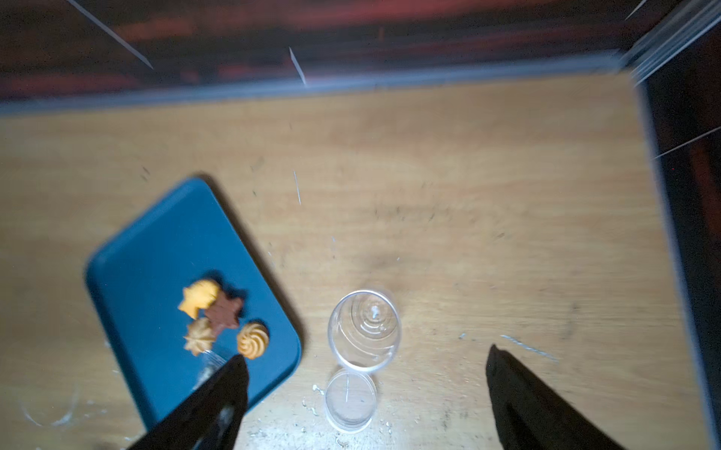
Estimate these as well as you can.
the spot at pixel (376, 209) / the spot at pixel (220, 113) distance (inches) ... 12.1
distance from the spot at pixel (500, 51) to the spot at pixel (527, 432) (inches) ... 18.0
less depth (the spot at pixel (535, 116) vs the spot at pixel (220, 113)) ... spot at pixel (535, 116)
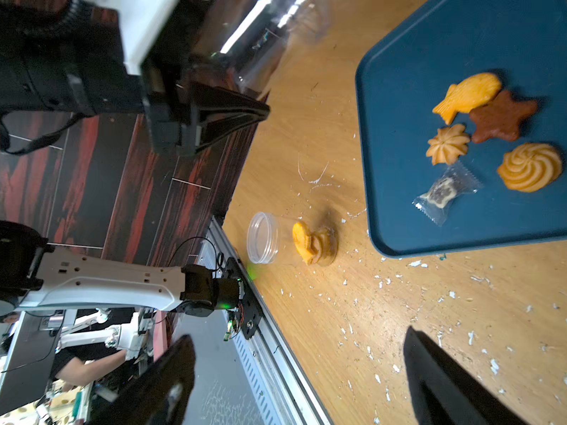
the spot at pixel (162, 249) / the spot at pixel (28, 366) distance (inches) ... 21.1
distance from the spot at pixel (478, 126) to the spot at pixel (69, 316) (inches) ... 46.7
less depth (the spot at pixel (28, 366) vs the spot at pixel (67, 50)) ... spot at pixel (67, 50)
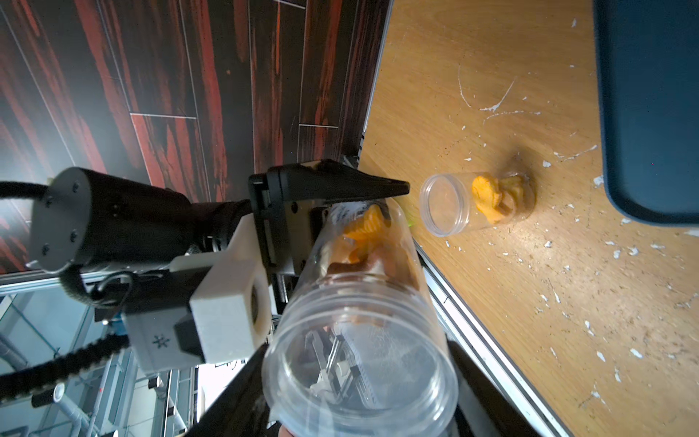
the spot at pixel (457, 105) / the spot at pixel (308, 43) distance (inches) ... 14.3
distance from the spot at pixel (565, 249) to the spot at pixel (229, 109) (inches) ... 25.2
less depth (the spot at pixel (457, 105) vs the spot at pixel (340, 195)) ... spot at pixel (340, 195)
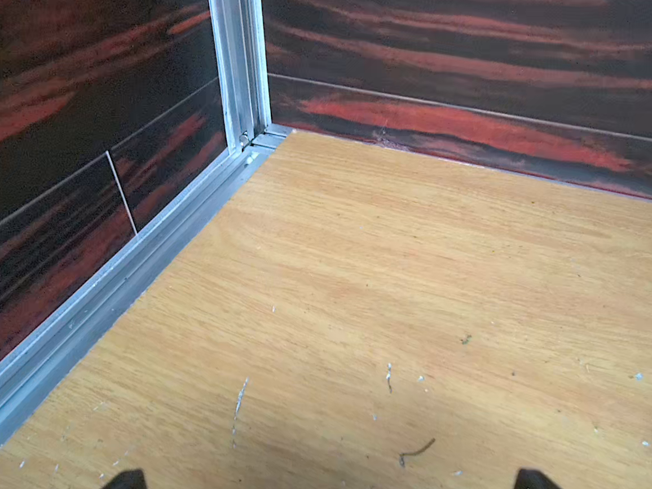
the spot at pixel (31, 483) / the spot at pixel (457, 487) distance (inches) ... 8.0
distance from the spot at pixel (61, 203) to the spot at pixel (217, 37) (inches) ... 8.7
less depth (the spot at pixel (512, 44) vs the spot at pixel (457, 487)) ... spot at pixel (457, 487)
